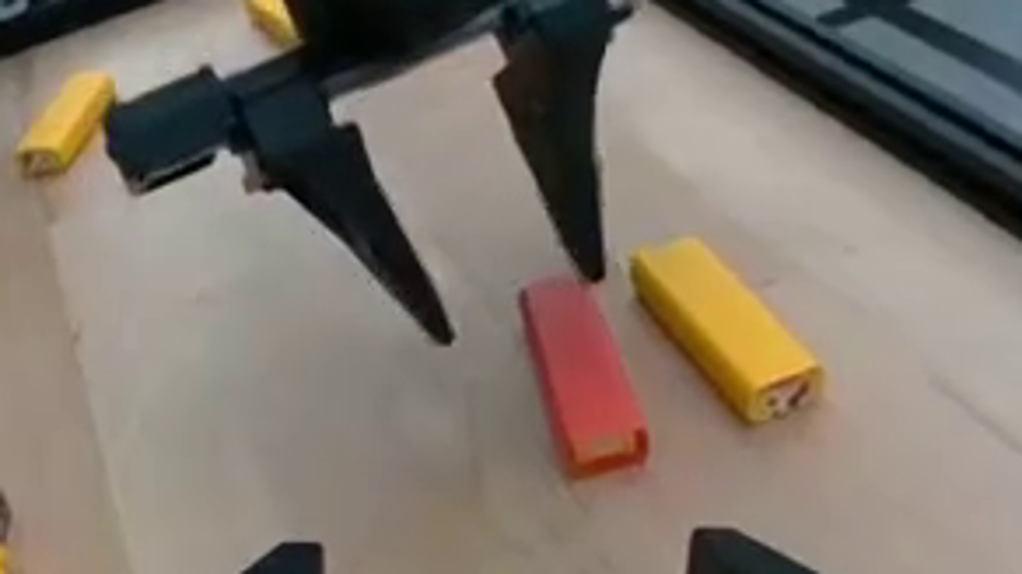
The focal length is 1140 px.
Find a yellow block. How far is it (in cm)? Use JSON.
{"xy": [768, 376], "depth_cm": 31.6}
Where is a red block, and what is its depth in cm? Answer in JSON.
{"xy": [596, 421], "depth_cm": 32.1}
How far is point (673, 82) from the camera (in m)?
0.473
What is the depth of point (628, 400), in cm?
32.5
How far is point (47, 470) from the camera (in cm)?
37.8
